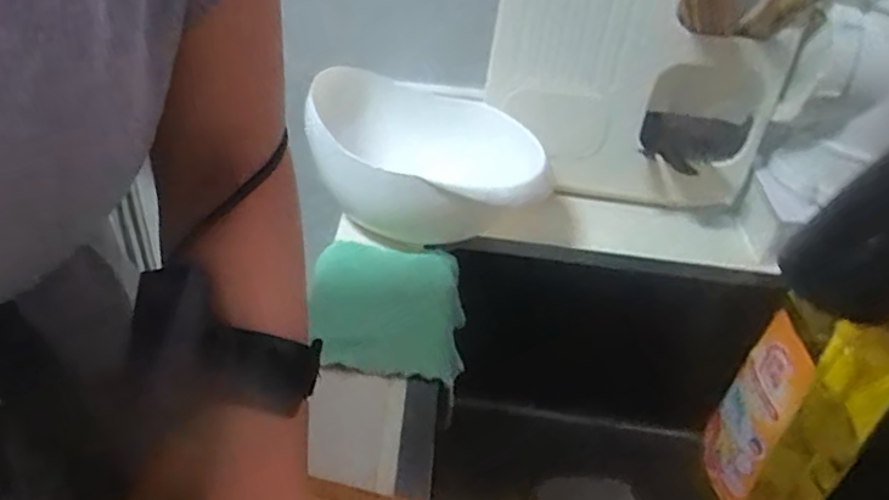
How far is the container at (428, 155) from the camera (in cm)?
60.0
